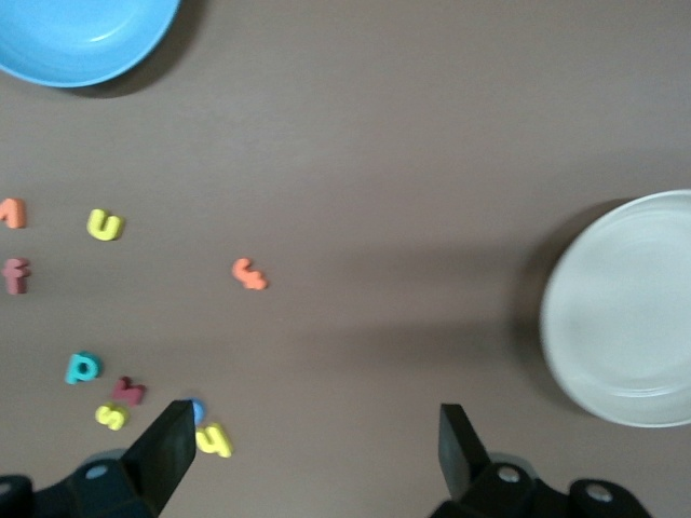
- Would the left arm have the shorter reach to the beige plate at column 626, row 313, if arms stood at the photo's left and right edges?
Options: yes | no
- no
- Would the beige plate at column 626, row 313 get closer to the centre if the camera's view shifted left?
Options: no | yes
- no
